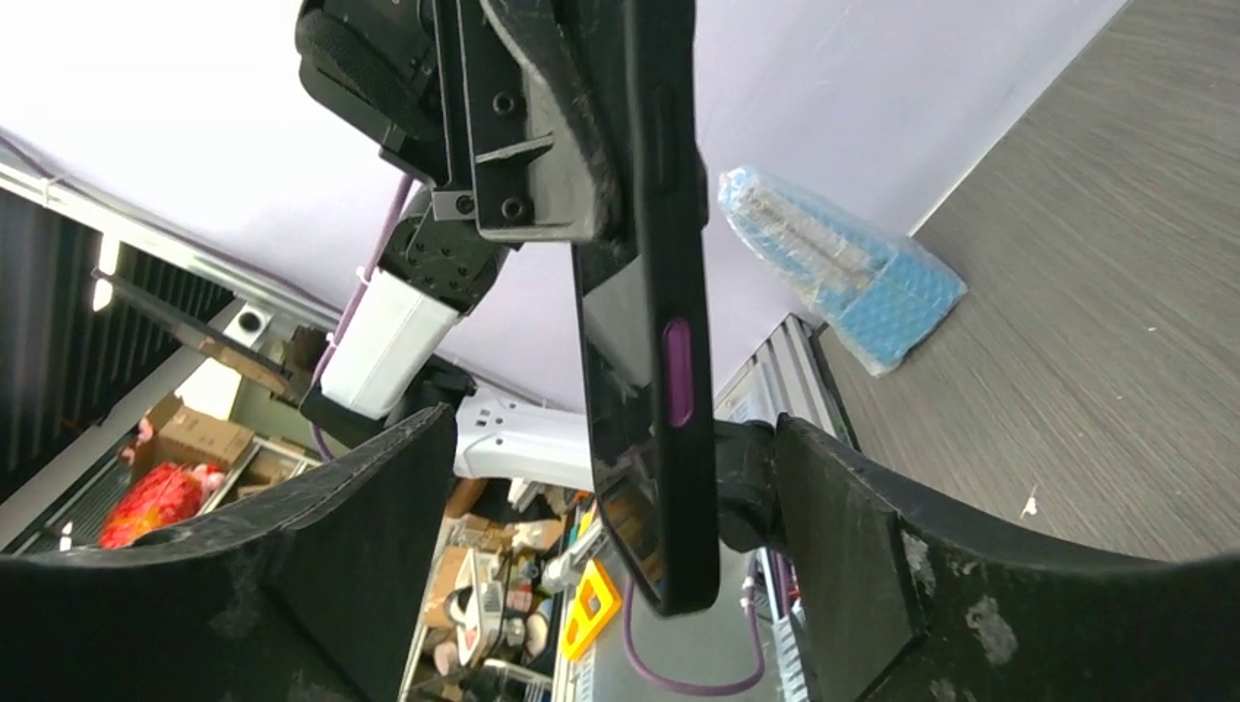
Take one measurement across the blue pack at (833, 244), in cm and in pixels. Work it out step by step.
Actual size ≈ 20.3 cm
Edge pixels: (760, 171), (926, 337)
Size in the image = √((926 - 760)² + (337 - 171)²) = 235 px
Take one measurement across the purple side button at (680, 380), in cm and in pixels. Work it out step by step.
Actual size ≈ 2.0 cm
Edge pixels: (676, 319), (683, 426)
Size in the image = √((683 - 676)² + (426 - 319)²) = 107 px
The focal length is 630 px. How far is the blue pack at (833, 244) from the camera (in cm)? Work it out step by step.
Distance from the camera = focal length × actual size / size in the image = 630 × 20.3 / 235 = 54.4 cm
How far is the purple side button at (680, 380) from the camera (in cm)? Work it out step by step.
Distance from the camera = focal length × actual size / size in the image = 630 × 2.0 / 107 = 11.8 cm
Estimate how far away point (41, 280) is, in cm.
293.6
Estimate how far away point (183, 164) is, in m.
0.70
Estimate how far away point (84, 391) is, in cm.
354.7
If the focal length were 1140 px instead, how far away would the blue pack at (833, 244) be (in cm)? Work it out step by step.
Distance from the camera = focal length × actual size / size in the image = 1140 × 20.3 / 235 = 98.5 cm
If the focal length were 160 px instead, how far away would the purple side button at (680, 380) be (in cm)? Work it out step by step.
Distance from the camera = focal length × actual size / size in the image = 160 × 2.0 / 107 = 3.0 cm
